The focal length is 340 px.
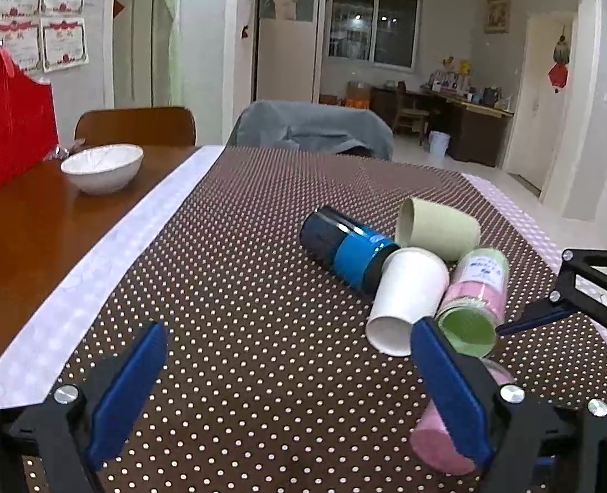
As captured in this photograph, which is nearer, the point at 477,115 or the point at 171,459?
the point at 171,459

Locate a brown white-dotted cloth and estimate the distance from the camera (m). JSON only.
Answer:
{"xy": [257, 304], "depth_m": 0.342}

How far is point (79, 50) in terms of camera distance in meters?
0.964

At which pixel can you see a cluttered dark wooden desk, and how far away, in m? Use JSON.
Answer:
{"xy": [451, 110], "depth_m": 3.724}

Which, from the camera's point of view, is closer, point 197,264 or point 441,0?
point 197,264

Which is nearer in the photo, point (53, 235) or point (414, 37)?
point (53, 235)

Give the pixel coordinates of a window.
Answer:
(373, 27)

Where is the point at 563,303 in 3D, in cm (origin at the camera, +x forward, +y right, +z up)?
(16.5, 16.2, -3.7)

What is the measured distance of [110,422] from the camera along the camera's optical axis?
0.067 meters

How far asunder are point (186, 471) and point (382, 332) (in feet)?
0.647

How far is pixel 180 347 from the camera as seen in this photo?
0.281 m

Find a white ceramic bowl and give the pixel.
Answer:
(102, 167)

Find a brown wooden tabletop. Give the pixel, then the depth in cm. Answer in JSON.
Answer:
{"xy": [24, 238], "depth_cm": 38.9}

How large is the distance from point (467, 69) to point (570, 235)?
3237mm

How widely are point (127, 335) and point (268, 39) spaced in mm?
3843

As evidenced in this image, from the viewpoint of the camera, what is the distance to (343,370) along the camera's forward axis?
0.914 ft

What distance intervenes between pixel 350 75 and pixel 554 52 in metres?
2.951

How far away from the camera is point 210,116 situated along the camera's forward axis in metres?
2.273

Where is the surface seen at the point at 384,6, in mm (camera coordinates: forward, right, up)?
(4006, 1239, 3497)

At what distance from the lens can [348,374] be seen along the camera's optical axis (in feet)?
0.900

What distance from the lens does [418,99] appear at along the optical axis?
14.204ft

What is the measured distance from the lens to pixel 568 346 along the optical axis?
0.986 feet
